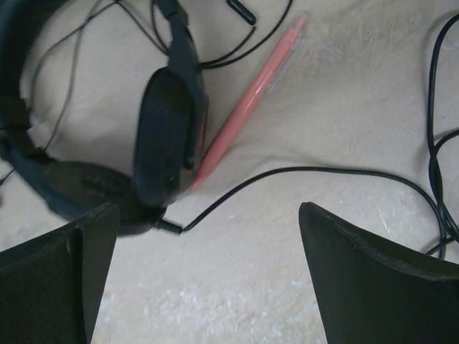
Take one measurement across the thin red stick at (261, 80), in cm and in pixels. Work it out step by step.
True span ≈ 14.5 cm
Edges: (191, 188), (303, 18)
Span in the image = √((303 − 191)² + (188 − 18)²) = 204 px
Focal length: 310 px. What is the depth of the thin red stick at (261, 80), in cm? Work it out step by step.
Distance = focal length × true span ÷ span in the image = 310 × 14.5 ÷ 204 = 22.0 cm
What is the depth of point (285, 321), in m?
0.257
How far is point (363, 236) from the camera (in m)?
0.099
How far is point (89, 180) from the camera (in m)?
0.219
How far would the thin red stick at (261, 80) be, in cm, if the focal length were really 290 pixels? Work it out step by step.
Distance = focal length × true span ÷ span in the image = 290 × 14.5 ÷ 204 = 20.6 cm
